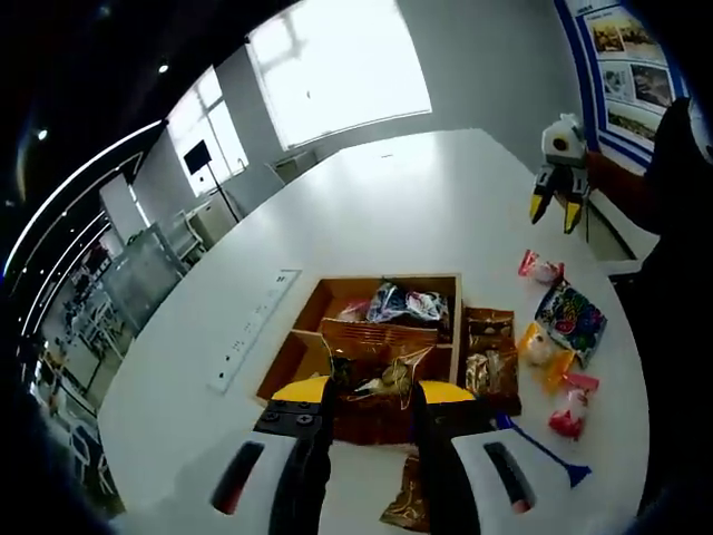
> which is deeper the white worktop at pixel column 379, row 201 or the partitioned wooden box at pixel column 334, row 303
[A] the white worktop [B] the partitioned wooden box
A
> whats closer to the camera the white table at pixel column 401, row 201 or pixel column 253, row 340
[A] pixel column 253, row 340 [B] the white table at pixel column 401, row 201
A
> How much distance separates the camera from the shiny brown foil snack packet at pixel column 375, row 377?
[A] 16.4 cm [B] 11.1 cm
B
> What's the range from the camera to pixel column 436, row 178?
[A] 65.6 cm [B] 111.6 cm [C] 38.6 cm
A
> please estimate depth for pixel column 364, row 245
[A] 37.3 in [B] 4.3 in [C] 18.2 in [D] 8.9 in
C
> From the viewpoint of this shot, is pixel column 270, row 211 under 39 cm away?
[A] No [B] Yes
A
